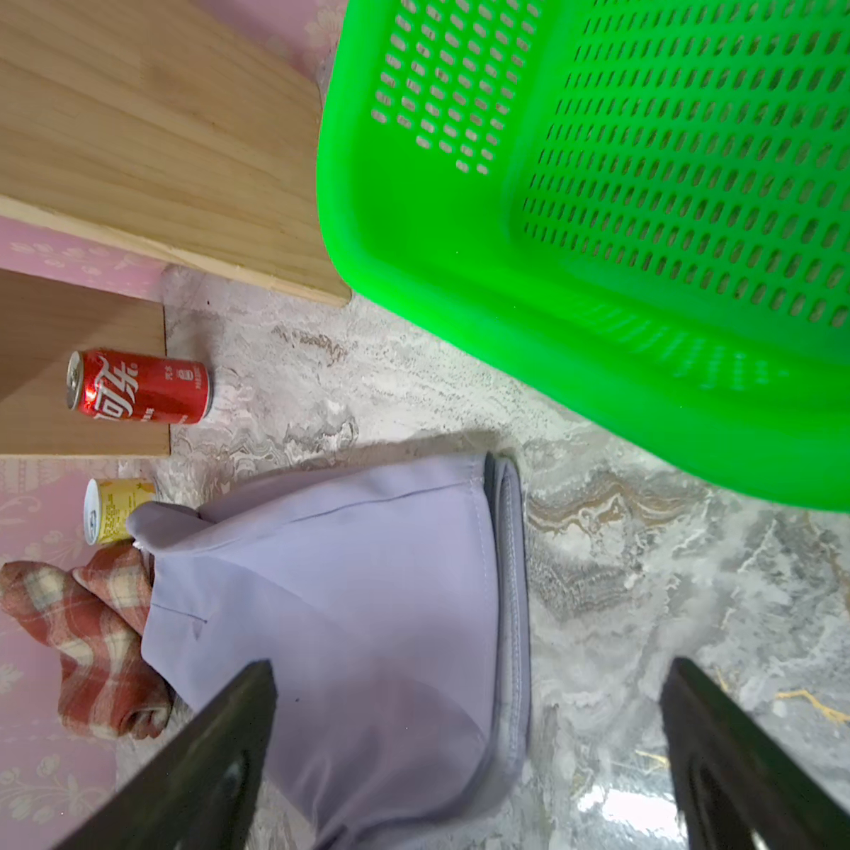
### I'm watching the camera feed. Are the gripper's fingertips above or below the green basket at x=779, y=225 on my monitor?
Below.

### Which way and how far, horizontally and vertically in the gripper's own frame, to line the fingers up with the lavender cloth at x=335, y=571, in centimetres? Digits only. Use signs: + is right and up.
-9, -16

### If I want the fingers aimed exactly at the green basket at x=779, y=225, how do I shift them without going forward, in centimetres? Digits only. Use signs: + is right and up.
11, 7

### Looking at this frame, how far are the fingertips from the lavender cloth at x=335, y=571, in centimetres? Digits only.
27

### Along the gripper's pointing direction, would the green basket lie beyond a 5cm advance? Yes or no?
Yes.

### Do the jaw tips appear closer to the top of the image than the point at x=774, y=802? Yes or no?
Yes.

